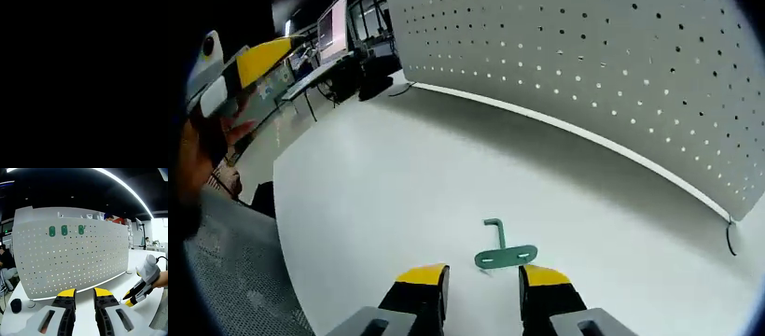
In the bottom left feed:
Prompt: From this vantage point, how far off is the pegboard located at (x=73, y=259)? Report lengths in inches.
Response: Approximately 12.8 inches.

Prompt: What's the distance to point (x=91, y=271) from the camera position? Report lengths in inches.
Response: Approximately 14.7 inches.

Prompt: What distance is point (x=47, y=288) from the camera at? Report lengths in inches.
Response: Approximately 11.2 inches.

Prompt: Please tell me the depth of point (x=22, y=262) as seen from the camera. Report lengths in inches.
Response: Approximately 9.0 inches.

